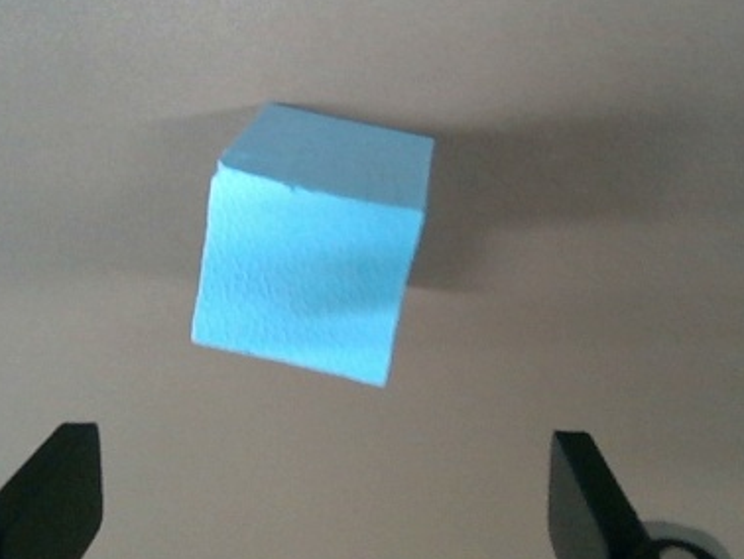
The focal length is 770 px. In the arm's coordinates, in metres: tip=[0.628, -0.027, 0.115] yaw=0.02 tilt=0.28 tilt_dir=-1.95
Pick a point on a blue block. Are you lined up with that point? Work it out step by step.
Blue block: at (315, 266)
Going straight down, the gripper lands at: (360, 332)
Offset right in the image: about -0.012 m
Offset up in the image: about 0.020 m
Image right, in the arm's axes = (cos(yaw), sin(yaw)) = (cos(0.02), sin(0.02)) = (1.000, 0.020)
Image up, in the arm's axes = (-sin(yaw), cos(yaw)) = (-0.020, 1.000)
Move = offset right * image right + offset up * image up = -0.012 * (1.000, 0.020) + 0.020 * (-0.020, 1.000) = (-0.012, 0.020) m
New position = tip + move = (0.628, -0.027) + (-0.012, 0.020) = (0.616, -0.007) m
Length of the move = sqrt((-0.012)^2 + 0.020^2) = 0.023 m
Lined up (within 0.02 m)? 0.023 >= 0.02, so no
